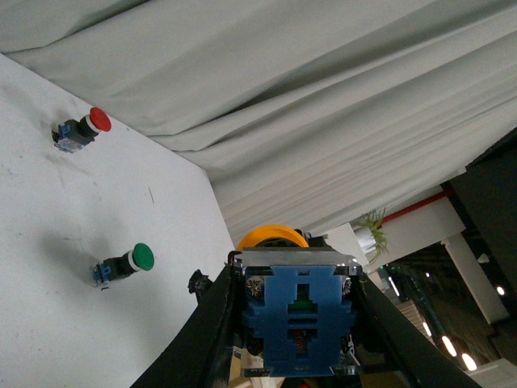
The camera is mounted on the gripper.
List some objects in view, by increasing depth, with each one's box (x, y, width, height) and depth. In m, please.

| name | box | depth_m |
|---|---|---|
| green push button switch | [132, 243, 22, 28] | 0.416 |
| grey curtain | [0, 0, 517, 241] | 0.838 |

